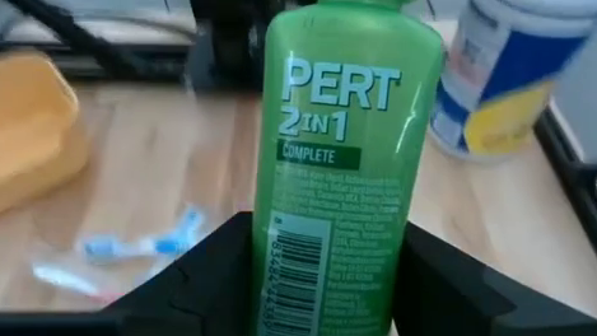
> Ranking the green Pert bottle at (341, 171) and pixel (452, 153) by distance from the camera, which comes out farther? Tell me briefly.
Probably pixel (452, 153).
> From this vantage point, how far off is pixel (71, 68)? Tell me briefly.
About 20.4 inches.
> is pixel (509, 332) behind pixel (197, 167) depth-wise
no
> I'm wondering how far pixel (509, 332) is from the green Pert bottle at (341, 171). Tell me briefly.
About 1.5 inches, straight-line.
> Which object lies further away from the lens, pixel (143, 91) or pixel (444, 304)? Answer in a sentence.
Pixel (143, 91) is further away.
